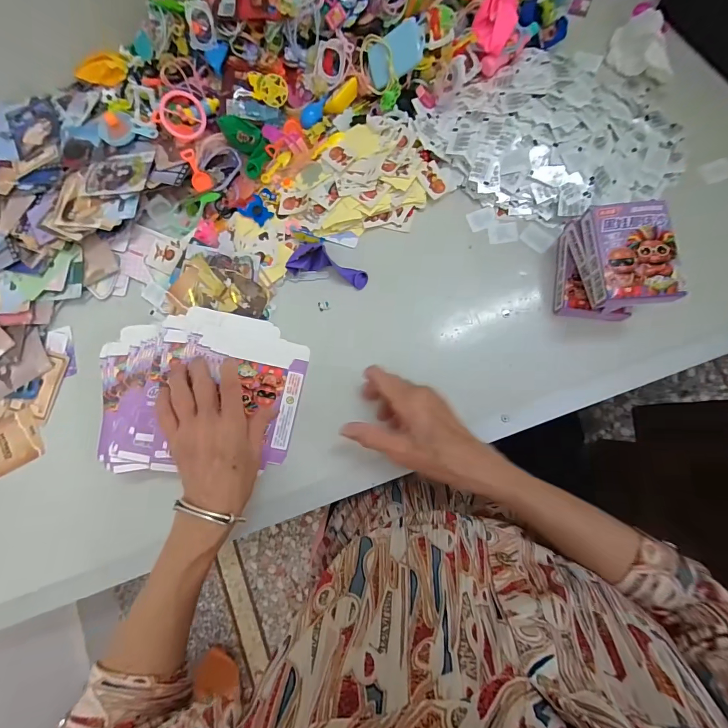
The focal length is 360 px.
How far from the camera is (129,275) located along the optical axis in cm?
44.5

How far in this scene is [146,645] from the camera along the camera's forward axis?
277mm

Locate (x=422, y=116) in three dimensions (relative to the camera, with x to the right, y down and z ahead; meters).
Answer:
(0.068, -0.287, 0.419)

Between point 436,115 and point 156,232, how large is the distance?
36.7 centimetres

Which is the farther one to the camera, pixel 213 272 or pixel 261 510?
pixel 213 272

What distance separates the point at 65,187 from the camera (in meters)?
0.445

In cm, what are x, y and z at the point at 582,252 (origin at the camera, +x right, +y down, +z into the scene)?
(21.2, -10.8, 35.0)

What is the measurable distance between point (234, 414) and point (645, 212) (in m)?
0.414

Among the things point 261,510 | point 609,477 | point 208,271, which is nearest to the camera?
point 261,510

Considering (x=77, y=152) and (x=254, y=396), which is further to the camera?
(x=77, y=152)

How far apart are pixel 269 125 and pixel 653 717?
0.598 meters

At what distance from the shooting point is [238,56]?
0.444 m

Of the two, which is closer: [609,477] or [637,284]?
[637,284]

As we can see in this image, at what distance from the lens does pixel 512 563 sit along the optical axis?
28.9 centimetres

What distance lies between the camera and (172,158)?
437 millimetres

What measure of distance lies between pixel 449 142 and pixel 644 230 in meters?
0.221

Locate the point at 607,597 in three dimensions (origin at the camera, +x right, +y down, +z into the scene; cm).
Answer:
(17.8, 17.1, 26.5)

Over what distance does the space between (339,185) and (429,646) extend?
43.1 centimetres

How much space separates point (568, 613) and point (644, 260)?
0.947ft

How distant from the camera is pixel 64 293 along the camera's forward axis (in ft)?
1.452

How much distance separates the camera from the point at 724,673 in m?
0.230

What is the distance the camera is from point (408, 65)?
417 millimetres

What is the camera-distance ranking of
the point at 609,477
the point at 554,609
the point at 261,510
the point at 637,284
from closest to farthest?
the point at 554,609 → the point at 637,284 → the point at 261,510 → the point at 609,477
